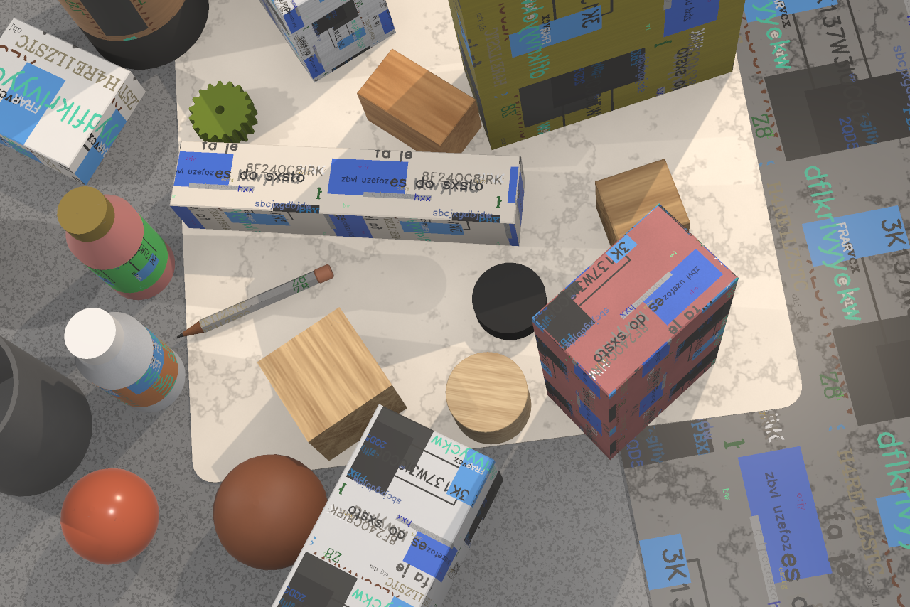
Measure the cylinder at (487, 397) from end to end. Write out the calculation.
Actual span ≈ 5.5 cm
Edges: (476, 354), (500, 442)
Apparent span = √((500 − 476)² + (442 − 354)²) = 91 px
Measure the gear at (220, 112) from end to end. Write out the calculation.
Actual span ≈ 4.4 cm
Edges: (190, 112), (257, 112)
Apparent span = 257 − 190 = 67 px
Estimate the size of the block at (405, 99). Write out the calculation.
Actual span ≈ 7.6 cm
Edges: (369, 77), (470, 140)
Apparent span = √((470 − 369)² + (140 − 77)²) = 119 px
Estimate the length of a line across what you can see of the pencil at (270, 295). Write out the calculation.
Actual span ≈ 10.7 cm
Edges: (177, 336), (331, 270)
Apparent span = √((331 − 177)² + (336 − 270)²) = 168 px
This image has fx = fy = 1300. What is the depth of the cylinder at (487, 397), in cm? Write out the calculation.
Depth = focal length × actual span / apparent span = 1300 × 5.5 / 91 = 78.6 cm
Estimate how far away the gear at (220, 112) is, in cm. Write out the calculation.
Depth = focal length × actual span / apparent span = 1300 × 4.4 / 67 = 85.4 cm
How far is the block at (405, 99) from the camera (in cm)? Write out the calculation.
Depth = focal length × actual span / apparent span = 1300 × 7.6 / 119 = 83.0 cm
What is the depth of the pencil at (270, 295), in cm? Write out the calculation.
Depth = focal length × actual span / apparent span = 1300 × 10.7 / 168 = 82.8 cm
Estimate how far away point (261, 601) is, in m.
0.77
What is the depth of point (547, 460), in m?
0.78
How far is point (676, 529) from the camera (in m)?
1.46
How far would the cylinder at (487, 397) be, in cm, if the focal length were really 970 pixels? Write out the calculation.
Depth = focal length × actual span / apparent span = 970 × 5.5 / 91 = 58.6 cm
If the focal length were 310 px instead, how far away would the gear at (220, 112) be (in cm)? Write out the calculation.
Depth = focal length × actual span / apparent span = 310 × 4.4 / 67 = 20.4 cm
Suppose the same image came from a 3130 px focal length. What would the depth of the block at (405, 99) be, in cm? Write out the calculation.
Depth = focal length × actual span / apparent span = 3130 × 7.6 / 119 = 199.9 cm
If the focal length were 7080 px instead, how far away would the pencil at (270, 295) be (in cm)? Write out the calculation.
Depth = focal length × actual span / apparent span = 7080 × 10.7 / 168 = 450.9 cm
